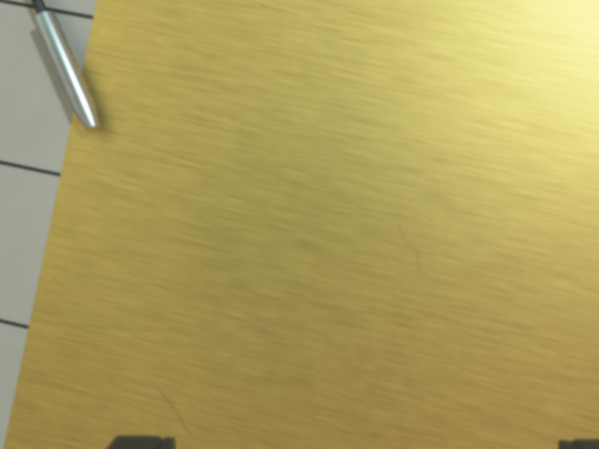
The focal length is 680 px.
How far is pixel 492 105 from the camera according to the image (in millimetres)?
220

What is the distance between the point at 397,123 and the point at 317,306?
6.6 cm

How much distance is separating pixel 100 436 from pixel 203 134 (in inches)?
4.37

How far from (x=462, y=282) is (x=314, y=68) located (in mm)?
85

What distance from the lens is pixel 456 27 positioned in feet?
0.726

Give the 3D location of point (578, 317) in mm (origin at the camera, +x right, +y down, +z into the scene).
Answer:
(89, 30, 219)

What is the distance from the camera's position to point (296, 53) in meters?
0.227

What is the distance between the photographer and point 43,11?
23.1 cm

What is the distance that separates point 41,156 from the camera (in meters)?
0.238

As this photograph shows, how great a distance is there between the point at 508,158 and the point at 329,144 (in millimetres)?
58

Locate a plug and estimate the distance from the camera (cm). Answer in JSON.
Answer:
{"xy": [63, 59], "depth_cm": 22.8}

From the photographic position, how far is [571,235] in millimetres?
218

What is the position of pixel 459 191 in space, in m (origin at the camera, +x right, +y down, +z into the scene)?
(0.052, -0.011, 0.222)

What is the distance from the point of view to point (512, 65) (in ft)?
0.720

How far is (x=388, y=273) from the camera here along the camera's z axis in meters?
0.225
